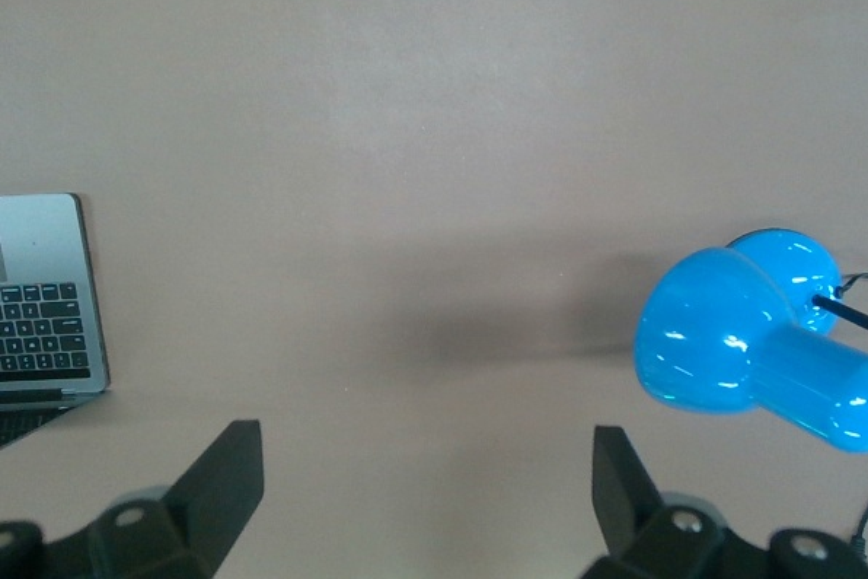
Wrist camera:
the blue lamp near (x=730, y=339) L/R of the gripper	Right.
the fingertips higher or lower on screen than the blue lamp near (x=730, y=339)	Lower.
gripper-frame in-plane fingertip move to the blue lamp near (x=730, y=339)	Right 6.6 inches, then down 0.9 inches.
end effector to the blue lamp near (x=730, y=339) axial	6.5 inches.
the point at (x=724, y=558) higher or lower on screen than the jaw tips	Lower.
